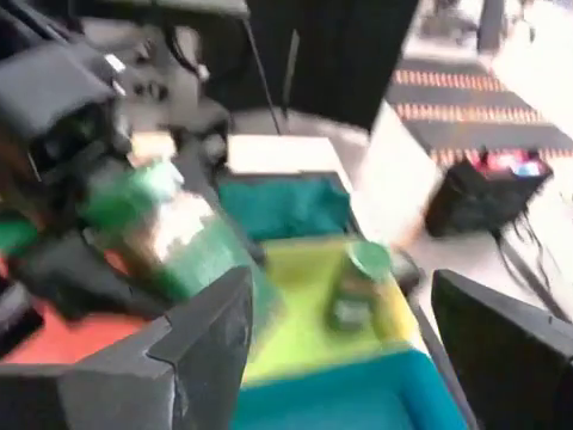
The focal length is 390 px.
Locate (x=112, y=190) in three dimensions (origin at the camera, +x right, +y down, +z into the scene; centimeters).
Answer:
(-7.6, -1.1, 17.5)

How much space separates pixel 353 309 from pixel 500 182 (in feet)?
5.13

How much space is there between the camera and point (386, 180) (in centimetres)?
212.8

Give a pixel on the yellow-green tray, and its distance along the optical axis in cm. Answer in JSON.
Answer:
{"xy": [305, 311], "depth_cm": 41.6}

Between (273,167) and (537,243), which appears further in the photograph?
(537,243)

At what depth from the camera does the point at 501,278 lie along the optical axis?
1724 mm

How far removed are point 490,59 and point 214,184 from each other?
15.686 ft

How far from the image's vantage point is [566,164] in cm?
265.3

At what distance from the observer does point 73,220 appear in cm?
19.6

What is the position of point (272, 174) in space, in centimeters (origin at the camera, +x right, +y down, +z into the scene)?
(-1.8, -5.7, 55.9)

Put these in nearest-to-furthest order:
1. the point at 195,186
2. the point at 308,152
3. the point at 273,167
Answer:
the point at 195,186 < the point at 273,167 < the point at 308,152

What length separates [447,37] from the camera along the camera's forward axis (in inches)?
171.06

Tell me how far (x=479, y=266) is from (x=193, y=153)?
183.2cm

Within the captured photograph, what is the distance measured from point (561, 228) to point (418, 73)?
192.8 centimetres

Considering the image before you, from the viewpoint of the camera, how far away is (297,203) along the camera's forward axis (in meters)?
0.44

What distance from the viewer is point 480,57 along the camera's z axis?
406.5cm

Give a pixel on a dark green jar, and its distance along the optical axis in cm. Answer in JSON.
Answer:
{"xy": [161, 232], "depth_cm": 17.5}

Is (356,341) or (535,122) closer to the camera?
(356,341)

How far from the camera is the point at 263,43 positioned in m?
2.05
